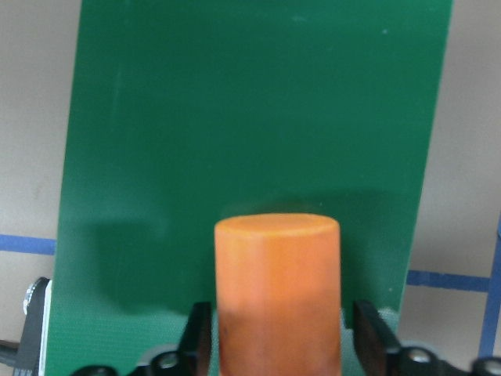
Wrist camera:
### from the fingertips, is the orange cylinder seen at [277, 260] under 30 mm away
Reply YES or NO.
NO

